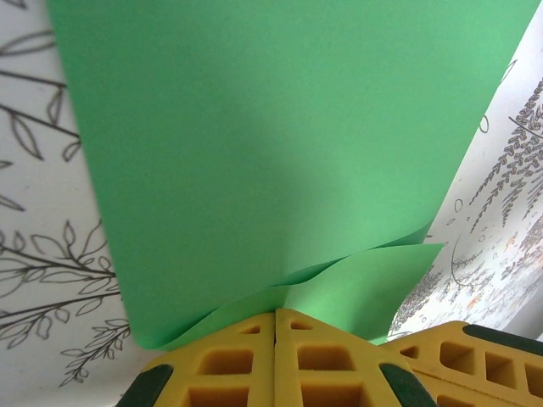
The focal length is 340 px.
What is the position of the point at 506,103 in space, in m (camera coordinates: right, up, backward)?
(0.074, 0.031, -0.103)

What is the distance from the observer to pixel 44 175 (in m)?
0.042

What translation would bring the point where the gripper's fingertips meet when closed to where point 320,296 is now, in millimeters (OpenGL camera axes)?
(14, 6, -9)

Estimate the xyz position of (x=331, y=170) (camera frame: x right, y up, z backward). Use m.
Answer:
(0.014, 0.008, -0.075)

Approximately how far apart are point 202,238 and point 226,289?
0.018 m

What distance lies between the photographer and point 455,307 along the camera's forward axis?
0.225 metres

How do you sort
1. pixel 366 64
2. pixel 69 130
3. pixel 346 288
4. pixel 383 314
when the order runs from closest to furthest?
pixel 69 130 < pixel 366 64 < pixel 346 288 < pixel 383 314

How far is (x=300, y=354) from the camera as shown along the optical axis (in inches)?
2.81

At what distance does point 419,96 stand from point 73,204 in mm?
75

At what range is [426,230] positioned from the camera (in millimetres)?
121

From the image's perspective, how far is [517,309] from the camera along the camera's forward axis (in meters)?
0.458

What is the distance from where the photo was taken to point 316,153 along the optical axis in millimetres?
70

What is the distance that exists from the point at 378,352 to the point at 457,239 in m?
0.104

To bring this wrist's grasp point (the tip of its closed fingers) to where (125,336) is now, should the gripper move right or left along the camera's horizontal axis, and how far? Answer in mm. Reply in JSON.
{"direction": "left", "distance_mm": 30}

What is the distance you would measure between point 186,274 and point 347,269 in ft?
0.182

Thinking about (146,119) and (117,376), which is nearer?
(146,119)

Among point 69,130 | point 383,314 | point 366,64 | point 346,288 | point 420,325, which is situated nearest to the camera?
point 69,130

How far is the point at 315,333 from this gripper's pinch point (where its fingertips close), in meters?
0.021

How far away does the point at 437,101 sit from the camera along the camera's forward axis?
0.083m

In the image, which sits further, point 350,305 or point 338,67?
point 350,305

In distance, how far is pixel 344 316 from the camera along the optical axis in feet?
0.389

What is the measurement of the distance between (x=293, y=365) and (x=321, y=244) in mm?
34

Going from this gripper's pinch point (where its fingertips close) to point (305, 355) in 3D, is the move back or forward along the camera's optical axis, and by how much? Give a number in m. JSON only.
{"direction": "back", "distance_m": 0.022}

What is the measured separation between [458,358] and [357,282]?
4.3 centimetres

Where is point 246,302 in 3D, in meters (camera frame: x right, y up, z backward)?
(-0.005, -0.024, -0.083)

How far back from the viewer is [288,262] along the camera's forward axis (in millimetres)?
85

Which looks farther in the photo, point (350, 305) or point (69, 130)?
point (350, 305)
